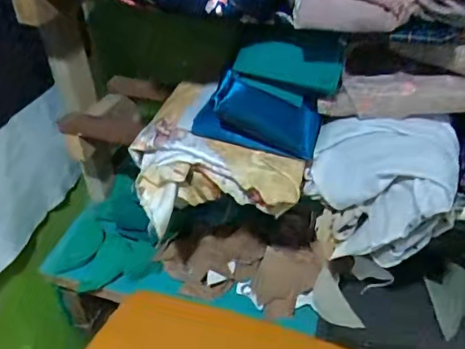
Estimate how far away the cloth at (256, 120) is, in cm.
64.6
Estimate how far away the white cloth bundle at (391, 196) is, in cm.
62.8
